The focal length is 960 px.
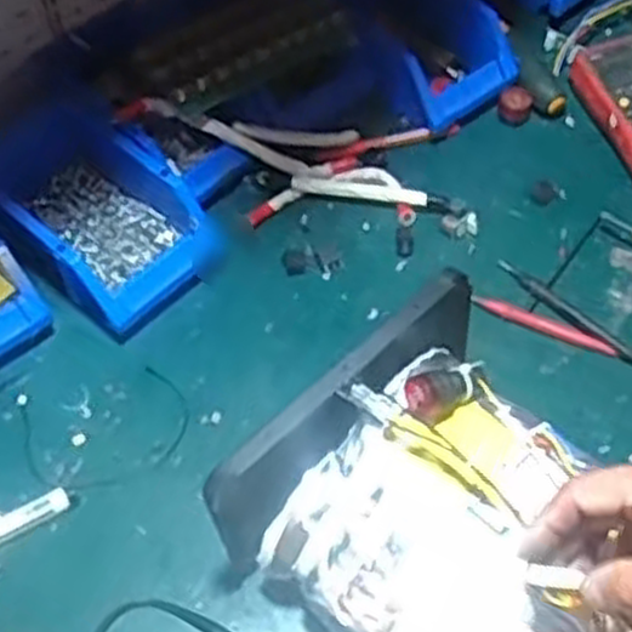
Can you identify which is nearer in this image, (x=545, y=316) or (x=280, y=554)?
(x=280, y=554)

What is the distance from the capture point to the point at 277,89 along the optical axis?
80.6 centimetres

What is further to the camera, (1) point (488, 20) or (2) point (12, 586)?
(1) point (488, 20)

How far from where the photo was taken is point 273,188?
85.0 centimetres

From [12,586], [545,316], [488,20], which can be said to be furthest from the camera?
[488,20]

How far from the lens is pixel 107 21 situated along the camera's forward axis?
831 millimetres

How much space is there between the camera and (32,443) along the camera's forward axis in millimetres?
731

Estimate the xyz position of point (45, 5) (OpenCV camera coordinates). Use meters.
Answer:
(-0.221, -0.255, 0.816)

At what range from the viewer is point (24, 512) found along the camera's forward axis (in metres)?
0.690

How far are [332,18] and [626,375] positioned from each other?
39.4cm

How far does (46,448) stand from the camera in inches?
28.72

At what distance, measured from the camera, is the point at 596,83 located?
0.858 meters

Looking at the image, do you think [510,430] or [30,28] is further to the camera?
[30,28]

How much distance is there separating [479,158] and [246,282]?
243 millimetres

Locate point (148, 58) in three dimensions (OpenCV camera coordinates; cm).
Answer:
(-14.0, -21.6, 82.8)

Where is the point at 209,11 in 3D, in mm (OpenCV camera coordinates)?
(-89, -256, 826)

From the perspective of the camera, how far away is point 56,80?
833 millimetres

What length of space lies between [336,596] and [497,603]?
10.0cm

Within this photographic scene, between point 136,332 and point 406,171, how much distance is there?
272mm

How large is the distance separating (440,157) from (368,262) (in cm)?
13.3

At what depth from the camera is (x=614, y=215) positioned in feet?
2.756

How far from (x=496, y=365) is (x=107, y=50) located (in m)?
0.421

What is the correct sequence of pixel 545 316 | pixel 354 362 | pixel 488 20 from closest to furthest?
pixel 354 362, pixel 545 316, pixel 488 20
